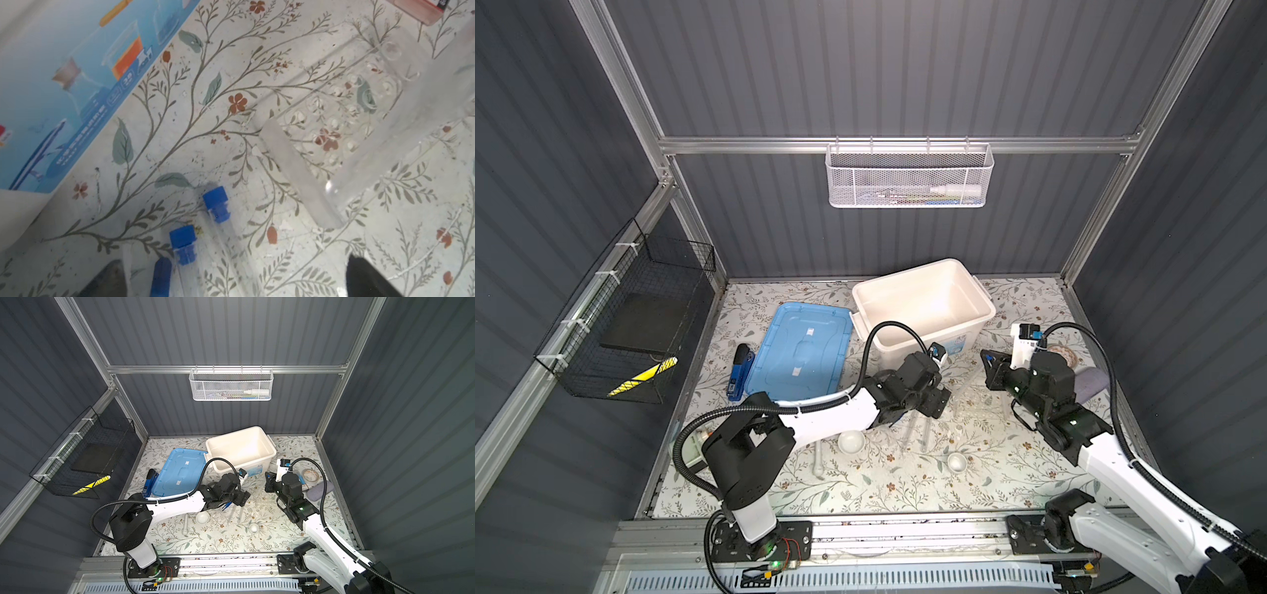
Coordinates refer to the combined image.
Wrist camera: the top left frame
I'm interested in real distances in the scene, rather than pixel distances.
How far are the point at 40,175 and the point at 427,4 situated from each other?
12.52 inches

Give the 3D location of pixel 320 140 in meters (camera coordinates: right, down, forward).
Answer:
(0.064, -0.007, 0.213)

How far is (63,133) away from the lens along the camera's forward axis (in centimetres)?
14.5

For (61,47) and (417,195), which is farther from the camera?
(417,195)

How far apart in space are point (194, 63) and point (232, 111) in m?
0.05

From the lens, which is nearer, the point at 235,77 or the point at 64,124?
the point at 64,124

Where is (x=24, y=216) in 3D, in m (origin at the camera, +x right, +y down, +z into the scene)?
(-0.122, 0.035, 0.161)

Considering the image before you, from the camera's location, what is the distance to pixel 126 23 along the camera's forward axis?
138mm

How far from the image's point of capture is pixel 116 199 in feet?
0.63

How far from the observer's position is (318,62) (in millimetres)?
230

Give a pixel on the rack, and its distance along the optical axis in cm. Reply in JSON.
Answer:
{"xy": [344, 110], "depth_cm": 22.1}

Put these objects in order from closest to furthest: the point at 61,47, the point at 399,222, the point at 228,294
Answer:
the point at 61,47
the point at 228,294
the point at 399,222

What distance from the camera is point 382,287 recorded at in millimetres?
82

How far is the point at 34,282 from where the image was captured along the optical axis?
177 mm

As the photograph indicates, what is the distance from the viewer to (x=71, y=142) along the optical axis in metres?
0.16

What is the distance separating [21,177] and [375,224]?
220 mm

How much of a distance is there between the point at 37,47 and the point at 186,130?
0.12 m

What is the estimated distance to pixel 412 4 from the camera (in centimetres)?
24.1
